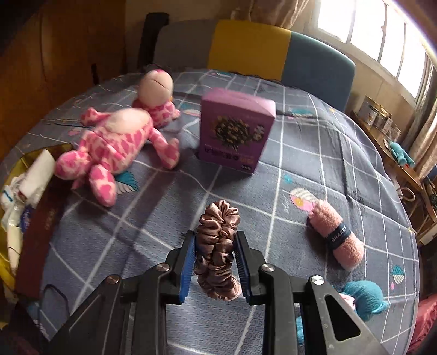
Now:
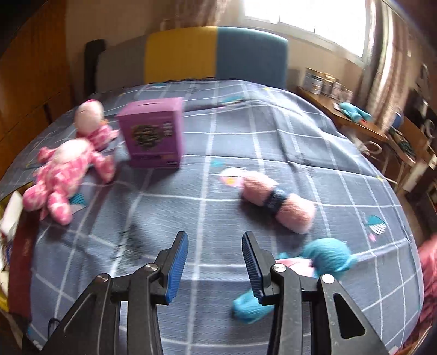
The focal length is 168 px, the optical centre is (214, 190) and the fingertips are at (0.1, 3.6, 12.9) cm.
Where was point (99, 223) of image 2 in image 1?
[154, 216]
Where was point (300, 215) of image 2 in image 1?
[355, 255]
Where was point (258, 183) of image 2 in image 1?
[329, 215]
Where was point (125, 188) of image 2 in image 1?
[191, 182]
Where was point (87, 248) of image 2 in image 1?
[136, 245]
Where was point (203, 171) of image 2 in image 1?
[274, 184]
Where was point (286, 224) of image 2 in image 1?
[340, 260]
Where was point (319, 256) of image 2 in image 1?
[363, 297]
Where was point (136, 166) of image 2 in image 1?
[205, 159]
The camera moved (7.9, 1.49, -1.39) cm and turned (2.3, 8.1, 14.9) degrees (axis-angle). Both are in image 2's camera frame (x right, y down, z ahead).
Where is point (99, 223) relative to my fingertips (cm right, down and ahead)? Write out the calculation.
Same point in image 1: (154, 216)
Lens distortion: too large to triangulate
Estimated depth ≈ 19.9 cm
Right of the camera ≈ -16.6 cm
Down from the camera ≈ 4.7 cm
From the fingertips = (right, down, depth) - fingertips = (-16.6, 4.7, 19.9) - (0.1, 3.6, 12.9) = (-16.7, 1.1, 7.0) cm
Is that point where the fingertips would close? no
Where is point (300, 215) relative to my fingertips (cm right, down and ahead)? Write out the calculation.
Same point in image 1: (355, 255)
Lens distortion: too large to triangulate
Estimated depth ≈ 20.5 cm
Right of the camera ≈ 11.6 cm
Down from the camera ≈ 3.3 cm
From the fingertips = (right, down, depth) - fingertips = (11.6, 3.3, 20.5) - (0.1, 3.6, 12.9) = (11.5, -0.3, 7.6) cm
Is that point where the fingertips would close? no
